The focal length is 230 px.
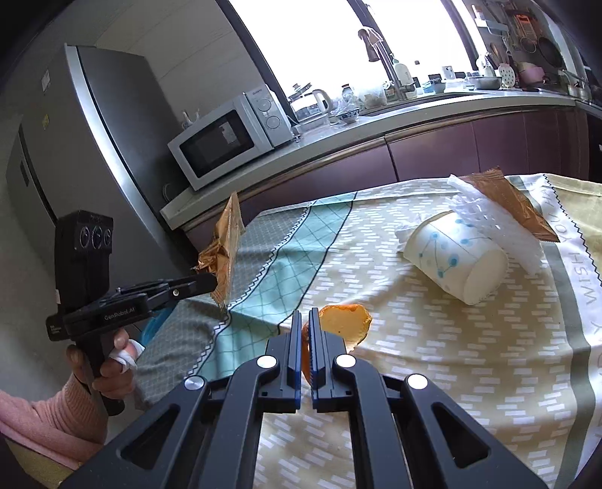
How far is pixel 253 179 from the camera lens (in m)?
0.647

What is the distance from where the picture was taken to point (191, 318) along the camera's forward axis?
316mm

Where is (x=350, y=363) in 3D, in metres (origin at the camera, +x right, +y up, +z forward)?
(0.017, -0.037, 0.076)

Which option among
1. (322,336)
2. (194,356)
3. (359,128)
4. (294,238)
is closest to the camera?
(322,336)

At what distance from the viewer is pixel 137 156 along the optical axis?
0.627 metres

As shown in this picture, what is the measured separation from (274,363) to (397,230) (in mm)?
238

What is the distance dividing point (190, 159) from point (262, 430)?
0.932m

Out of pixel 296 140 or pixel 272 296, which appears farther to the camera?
pixel 296 140

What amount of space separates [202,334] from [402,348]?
0.243 meters

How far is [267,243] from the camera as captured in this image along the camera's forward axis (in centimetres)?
39.4

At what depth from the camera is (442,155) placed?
0.593 meters

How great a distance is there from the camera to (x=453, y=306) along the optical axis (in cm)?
16.4

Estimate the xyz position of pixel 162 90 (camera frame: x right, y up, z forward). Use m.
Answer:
(-0.765, 0.929, 0.832)

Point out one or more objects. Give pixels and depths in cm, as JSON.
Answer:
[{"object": "orange peel", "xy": [344, 320], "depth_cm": 13.6}, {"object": "patterned tablecloth", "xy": [470, 357], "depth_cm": 12.5}]

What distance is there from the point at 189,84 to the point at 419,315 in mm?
1373

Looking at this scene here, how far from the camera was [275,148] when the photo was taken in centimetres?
81.8

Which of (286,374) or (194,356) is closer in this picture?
(286,374)

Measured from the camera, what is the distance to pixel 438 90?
0.832 meters
